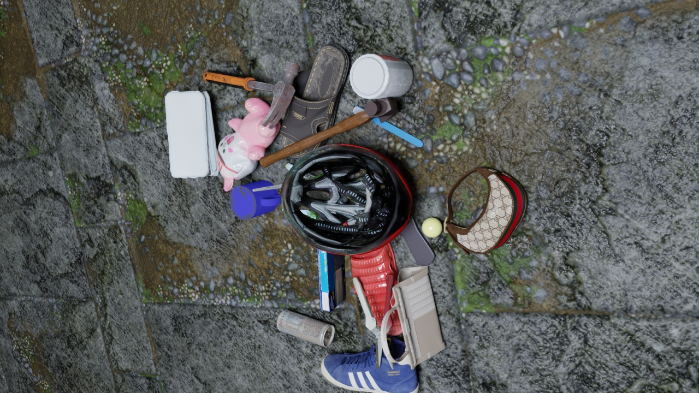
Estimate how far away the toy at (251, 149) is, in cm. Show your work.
Edge pixels: (268, 104), (222, 177)
Actual size parallel to the image plane ≈ 19.9 cm
Size in the image = √((268 - 222)² + (177 - 104)²) = 86 px
Focal length ≈ 500 px
Distance = focal length × actual size / size in the image = 500 × 19.9 / 86 = 115.7 cm
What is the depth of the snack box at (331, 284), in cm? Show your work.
Edge pixels: (329, 253), (331, 311)
Actual size parallel to the image plane ≈ 12.9 cm
Size in the image = √((331 - 329)² + (311 - 253)²) = 58 px
Distance = focal length × actual size / size in the image = 500 × 12.9 / 58 = 111.2 cm
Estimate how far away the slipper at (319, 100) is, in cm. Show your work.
Edge pixels: (331, 43), (302, 138)
Actual size parallel to the image plane ≈ 21.0 cm
Size in the image = √((331 - 302)² + (138 - 43)²) = 99 px
Distance = focal length × actual size / size in the image = 500 × 21.0 / 99 = 106.1 cm
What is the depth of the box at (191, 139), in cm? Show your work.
Edge pixels: (187, 91), (195, 178)
Actual size parallel to the image plane ≈ 21.0 cm
Size in the image = √((195 - 187)² + (178 - 91)²) = 87 px
Distance = focal length × actual size / size in the image = 500 × 21.0 / 87 = 120.7 cm
